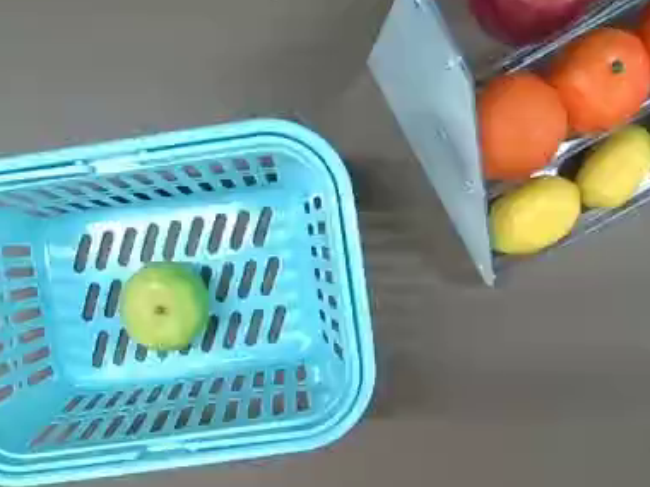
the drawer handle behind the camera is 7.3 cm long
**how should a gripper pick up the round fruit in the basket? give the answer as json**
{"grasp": "close around the sides from above", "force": "gentle", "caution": "avoid squeezing hard so it doesn't bruise, and lift clear of the rim"}

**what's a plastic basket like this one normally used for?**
holding or carrying things

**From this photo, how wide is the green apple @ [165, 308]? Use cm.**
7.6 centimeters

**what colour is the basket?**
light blue

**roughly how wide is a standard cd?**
about 12 cm

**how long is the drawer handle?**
7.3 cm

